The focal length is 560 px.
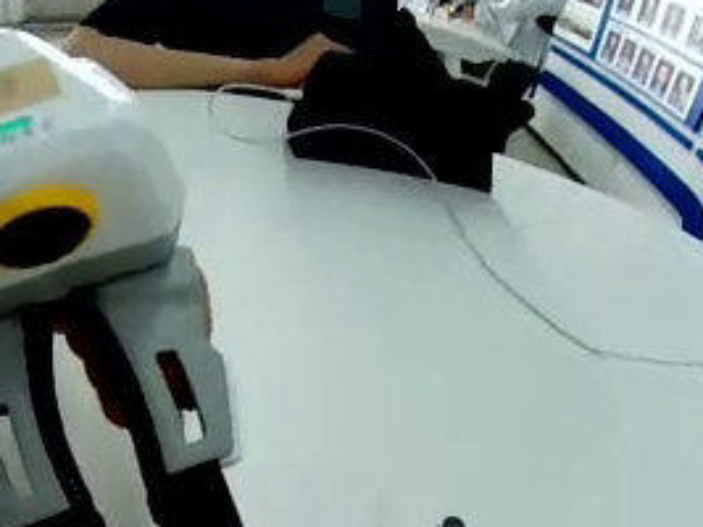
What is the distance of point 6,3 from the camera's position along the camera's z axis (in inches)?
140.95

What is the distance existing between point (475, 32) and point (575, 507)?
2.223m

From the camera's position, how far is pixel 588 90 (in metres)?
3.346

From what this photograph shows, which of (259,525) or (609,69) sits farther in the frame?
(609,69)

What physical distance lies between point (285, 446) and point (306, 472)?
18mm

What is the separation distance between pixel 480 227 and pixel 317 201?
16.4 cm

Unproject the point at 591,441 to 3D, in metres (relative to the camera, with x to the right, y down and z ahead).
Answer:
(0.167, 0.105, 0.339)

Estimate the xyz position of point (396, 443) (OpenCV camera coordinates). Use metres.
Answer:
(0.026, 0.093, 0.284)

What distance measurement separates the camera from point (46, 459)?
12.2 cm

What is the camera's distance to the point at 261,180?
486 millimetres

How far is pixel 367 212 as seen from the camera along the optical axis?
0.487m

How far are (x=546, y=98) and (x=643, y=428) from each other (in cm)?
394.6

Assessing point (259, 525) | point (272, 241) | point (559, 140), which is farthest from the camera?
point (559, 140)

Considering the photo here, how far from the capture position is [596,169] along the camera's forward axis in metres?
3.227

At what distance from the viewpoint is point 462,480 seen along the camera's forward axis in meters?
0.278

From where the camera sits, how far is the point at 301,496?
24.0cm

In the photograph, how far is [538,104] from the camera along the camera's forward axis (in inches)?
156.72

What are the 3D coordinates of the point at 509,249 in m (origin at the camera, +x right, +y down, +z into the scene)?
(0.151, -0.019, 0.519)

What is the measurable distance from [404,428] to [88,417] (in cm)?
16.7

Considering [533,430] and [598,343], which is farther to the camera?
[598,343]

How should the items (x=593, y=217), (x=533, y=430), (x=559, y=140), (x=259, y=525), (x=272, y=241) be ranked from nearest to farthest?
(x=259, y=525)
(x=533, y=430)
(x=272, y=241)
(x=593, y=217)
(x=559, y=140)

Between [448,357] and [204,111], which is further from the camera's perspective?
[204,111]

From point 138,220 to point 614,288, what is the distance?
20.98 inches
